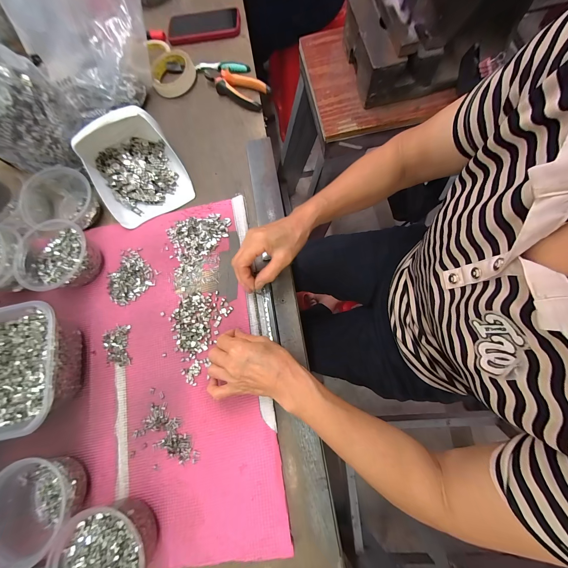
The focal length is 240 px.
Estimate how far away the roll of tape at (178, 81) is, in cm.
52.3
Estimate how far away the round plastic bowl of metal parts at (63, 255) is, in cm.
40.0
